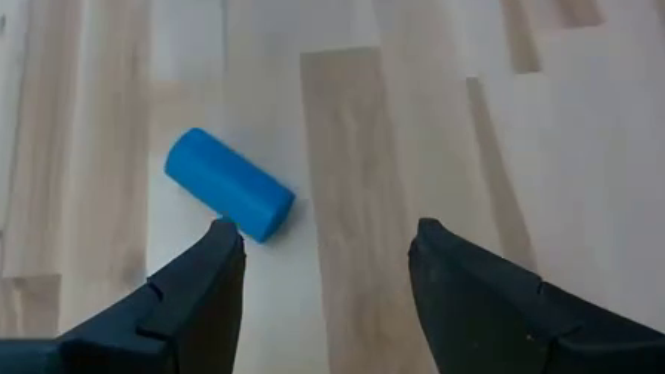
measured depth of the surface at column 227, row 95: 264 mm
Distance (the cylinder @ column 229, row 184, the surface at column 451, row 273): 152 mm
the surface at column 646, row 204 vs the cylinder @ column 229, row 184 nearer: the cylinder @ column 229, row 184
